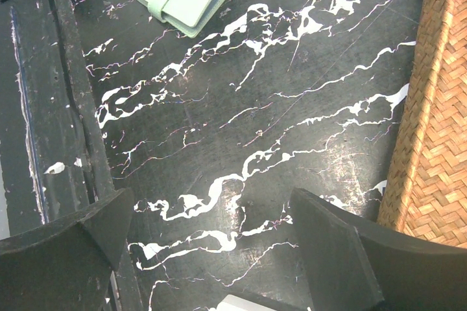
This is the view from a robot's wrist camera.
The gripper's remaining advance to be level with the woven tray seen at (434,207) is 19 mm.
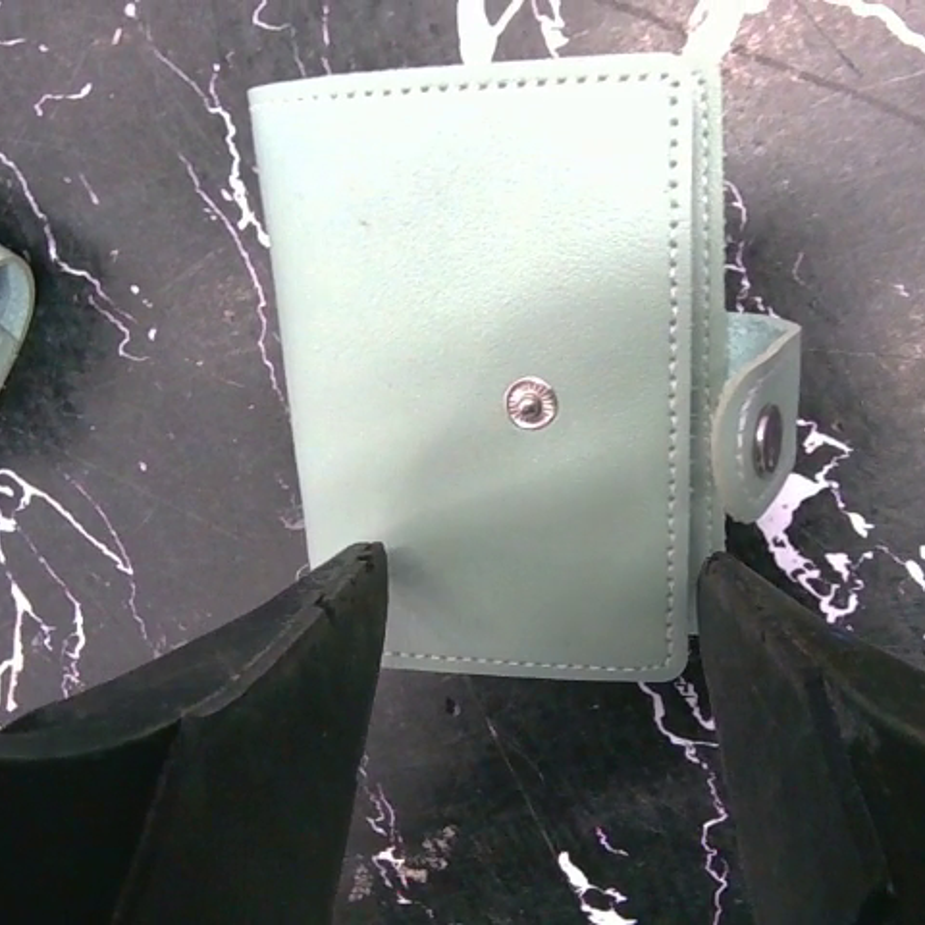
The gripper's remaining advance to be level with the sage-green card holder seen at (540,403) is 14 mm.
